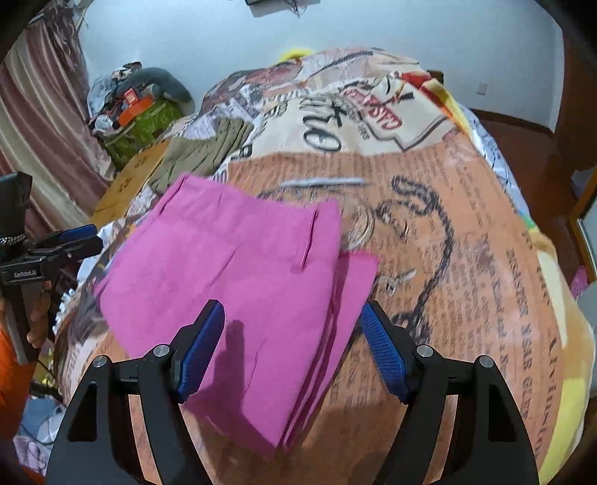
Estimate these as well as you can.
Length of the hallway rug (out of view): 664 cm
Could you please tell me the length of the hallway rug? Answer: 664 cm
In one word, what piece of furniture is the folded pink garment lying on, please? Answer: Bed
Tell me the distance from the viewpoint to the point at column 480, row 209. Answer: 18.4 cm.
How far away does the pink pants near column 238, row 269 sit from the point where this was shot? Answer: 14.6 cm.
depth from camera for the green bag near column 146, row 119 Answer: 117.4 cm.
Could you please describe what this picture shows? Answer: A gripper with two black fingers and blue pads reaches toward a folded pink garment on a bed with a newsprint-patterned cover, while a person in an orange sleeve holds another gripper at the left.
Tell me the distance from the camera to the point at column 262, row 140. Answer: 35.1 cm.
